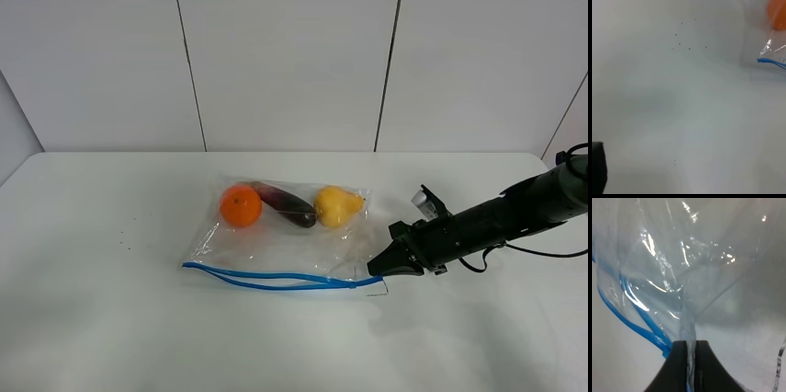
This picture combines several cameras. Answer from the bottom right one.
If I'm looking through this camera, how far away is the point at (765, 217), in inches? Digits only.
5.0
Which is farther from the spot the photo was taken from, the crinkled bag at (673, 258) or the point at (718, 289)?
crinkled bag at (673, 258)
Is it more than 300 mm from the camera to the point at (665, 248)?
no
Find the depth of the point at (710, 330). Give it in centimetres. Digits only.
16.8
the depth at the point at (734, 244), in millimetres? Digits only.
146
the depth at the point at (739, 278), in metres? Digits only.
0.145
